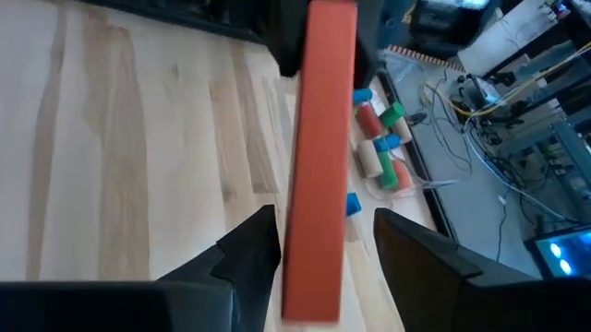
Question: how far left-right is the long red block at (315, 233) relative to the hand
(in cm)
Answer: 0.7cm to the left

Question: Figure out the distance from the fingertips to the green block at (389, 179). (in cm)
Answer: 44.1cm

Question: Where along the depth axis is the long red block at (315, 233), counting from the camera (cm)?
Answer: 7.0cm

